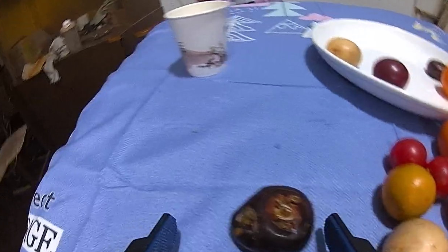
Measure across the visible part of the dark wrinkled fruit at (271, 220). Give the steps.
Real span ~ 3.8 cm
Opposite edges: (249, 198), (301, 250)
Span in pixels = sqrt((301 - 249)**2 + (250 - 198)**2) = 74 px
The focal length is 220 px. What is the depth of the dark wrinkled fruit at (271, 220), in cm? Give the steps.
Distance = focal length * real span / span in pixels = 220 * 3.8 / 74 = 11.3 cm
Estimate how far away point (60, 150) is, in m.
0.178
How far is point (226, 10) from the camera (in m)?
0.207
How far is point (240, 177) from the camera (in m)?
0.155
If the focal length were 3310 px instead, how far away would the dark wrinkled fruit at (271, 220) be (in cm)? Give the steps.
Distance = focal length * real span / span in pixels = 3310 * 3.8 / 74 = 170.0 cm
